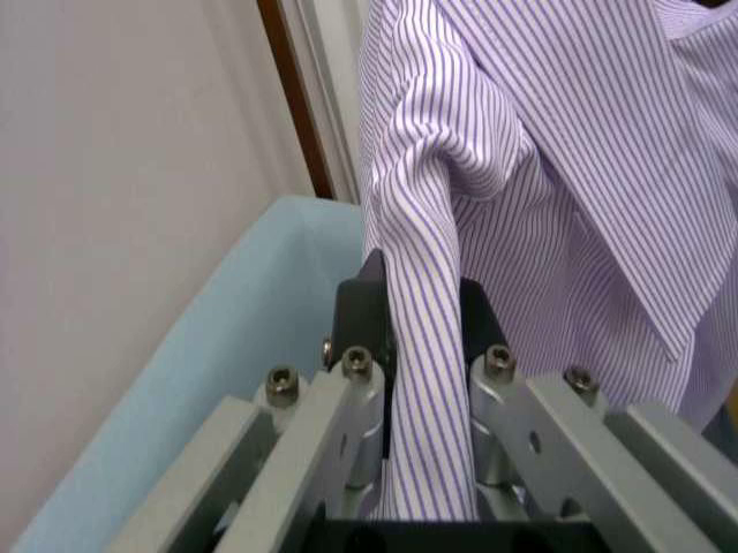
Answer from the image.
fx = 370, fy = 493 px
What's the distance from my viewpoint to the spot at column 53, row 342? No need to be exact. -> 40 cm
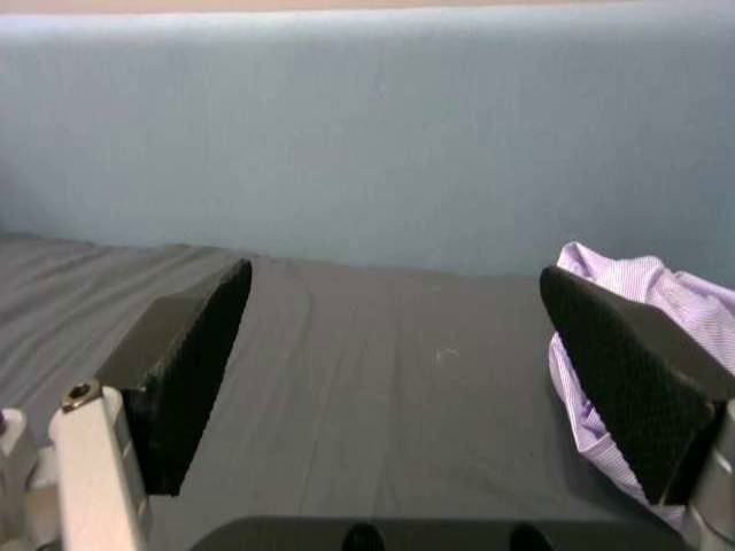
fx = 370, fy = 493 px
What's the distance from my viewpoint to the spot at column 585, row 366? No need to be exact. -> 10 cm
